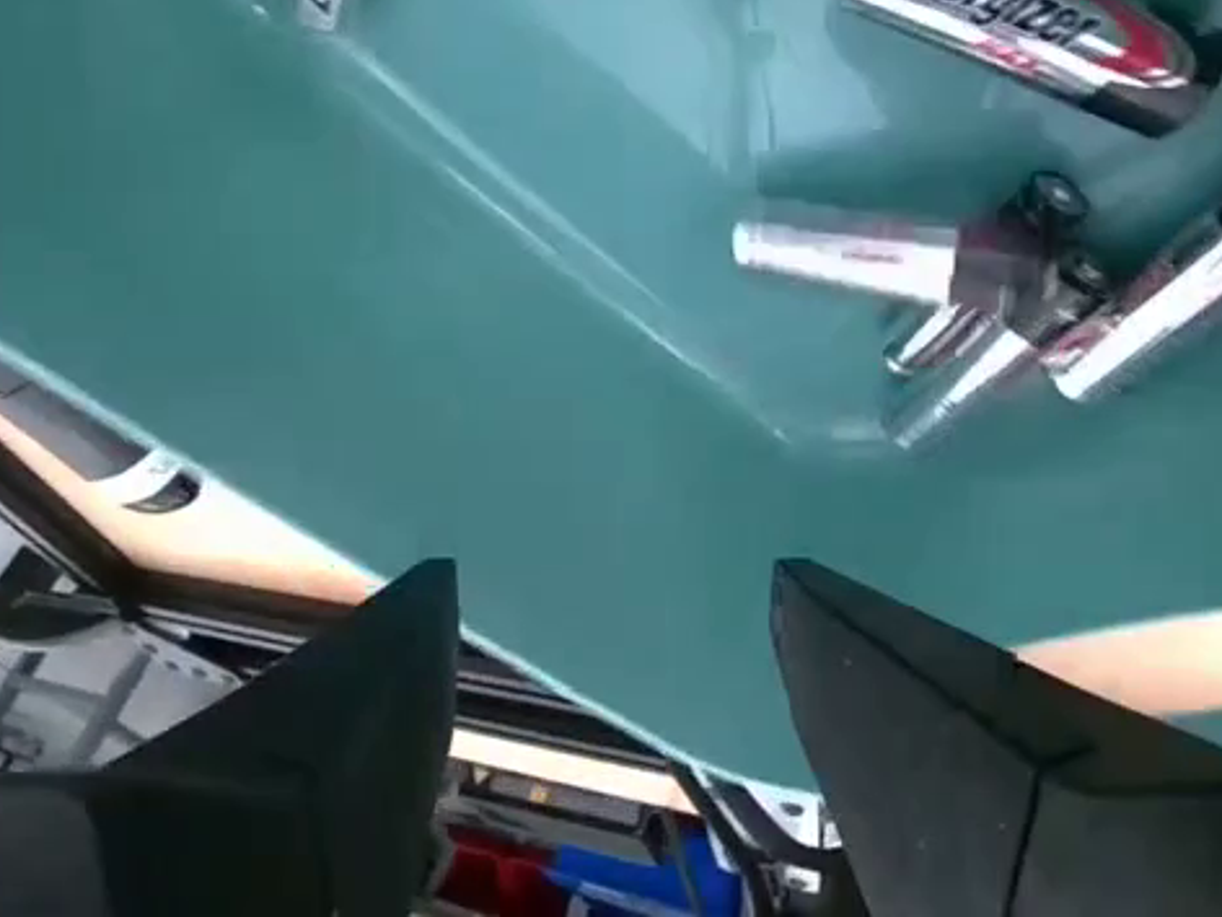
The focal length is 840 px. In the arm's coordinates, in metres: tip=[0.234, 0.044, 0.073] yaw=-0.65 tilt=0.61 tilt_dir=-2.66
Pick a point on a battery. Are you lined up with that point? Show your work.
Battery: at (1091, 47)
Going straight down, the gripper lands at: (723, 242)
Offset right in the picture ≈ 0.041 m
Offset up in the picture ≈ 0.049 m
Picture right, in the arm's axes = (cos(yaw), sin(yaw)) = (cos(-0.65), sin(-0.65)) = (0.796, -0.605)
Picture up, in the arm's axes = (-sin(yaw), cos(yaw)) = (0.605, 0.796)
Move = offset right * picture right + offset up * picture up = 0.041 * (0.796, -0.605) + 0.049 * (0.605, 0.796) = (0.062, 0.014) m
Target = tip + move = (0.234, 0.044) + (0.062, 0.014) = (0.296, 0.058) m
Length of the move = sqrt(0.062^2 + 0.014^2) = 0.064 m
Lined up (within 0.02 m)? 0.064 >= 0.02, so no
